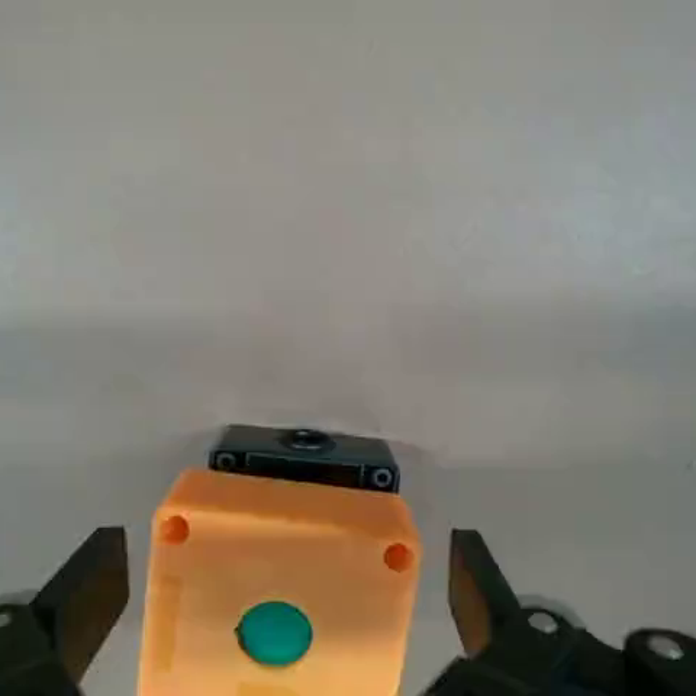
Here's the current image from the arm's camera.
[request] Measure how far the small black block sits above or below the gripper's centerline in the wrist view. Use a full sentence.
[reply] Looking through the wrist camera, the vertical separation between the gripper's forward line and the small black block is 0.8 centimeters up.
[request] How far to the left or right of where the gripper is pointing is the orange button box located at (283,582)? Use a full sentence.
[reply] Centering the tool tip on the orange button box calls for a sideways translation of 0.2 centimeters left.
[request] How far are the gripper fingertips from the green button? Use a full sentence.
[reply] The Euclidean distance from the gripper fingertips to the green button is 2.8 centimeters.
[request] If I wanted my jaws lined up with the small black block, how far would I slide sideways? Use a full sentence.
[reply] The TCP must translate sideways to align with the small black block, by 0.1 centimeters right.
